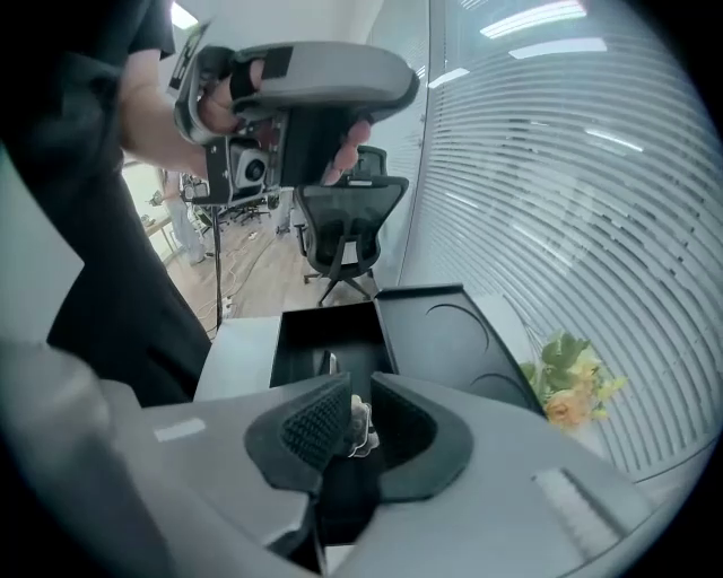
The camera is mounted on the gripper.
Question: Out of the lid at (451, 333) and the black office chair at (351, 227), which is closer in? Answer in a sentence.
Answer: Of the lid at (451, 333) and the black office chair at (351, 227), the shallower in depth is the lid.

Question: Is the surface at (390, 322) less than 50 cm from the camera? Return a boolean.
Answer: true

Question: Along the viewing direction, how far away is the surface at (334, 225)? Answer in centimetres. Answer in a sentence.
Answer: The surface at (334, 225) lies at roughly 82.8 cm from the camera.

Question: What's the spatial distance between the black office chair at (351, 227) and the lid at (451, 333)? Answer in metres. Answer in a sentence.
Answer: The real-world distance between the black office chair at (351, 227) and the lid at (451, 333) is approximately 0.784 m.

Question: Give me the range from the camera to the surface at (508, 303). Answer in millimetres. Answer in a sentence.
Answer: The distance from the camera to the surface at (508, 303) is 369 mm.

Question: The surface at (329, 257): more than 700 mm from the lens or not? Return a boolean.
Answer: true

